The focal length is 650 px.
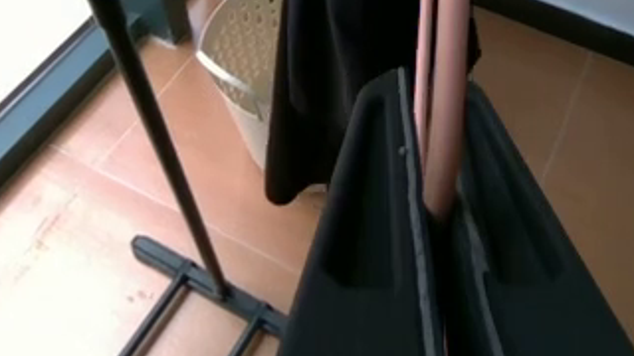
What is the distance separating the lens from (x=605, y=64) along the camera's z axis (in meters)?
1.450

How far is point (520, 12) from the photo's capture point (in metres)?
1.523

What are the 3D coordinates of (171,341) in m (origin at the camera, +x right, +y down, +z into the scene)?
(-0.252, 0.284, 1.176)

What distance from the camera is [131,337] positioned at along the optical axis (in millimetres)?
1183

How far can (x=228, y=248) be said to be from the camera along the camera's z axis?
1.266 meters

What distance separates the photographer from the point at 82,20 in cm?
147.2

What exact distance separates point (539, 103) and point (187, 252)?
82.1 centimetres

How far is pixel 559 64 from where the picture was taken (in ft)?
4.782

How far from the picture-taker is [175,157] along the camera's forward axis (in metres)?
0.783

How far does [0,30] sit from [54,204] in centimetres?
36.3

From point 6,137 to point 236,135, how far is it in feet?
1.493

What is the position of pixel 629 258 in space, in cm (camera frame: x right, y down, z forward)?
(60.4, 15.6, 120.6)

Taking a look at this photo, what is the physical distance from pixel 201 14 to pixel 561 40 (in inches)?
34.79

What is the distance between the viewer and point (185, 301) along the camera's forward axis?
3.976 ft

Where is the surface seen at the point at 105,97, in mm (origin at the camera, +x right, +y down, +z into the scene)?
(-465, -181, 1454)

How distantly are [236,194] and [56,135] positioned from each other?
41.9 centimetres

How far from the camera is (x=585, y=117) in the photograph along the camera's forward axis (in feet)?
4.520

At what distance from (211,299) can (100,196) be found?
32.6cm
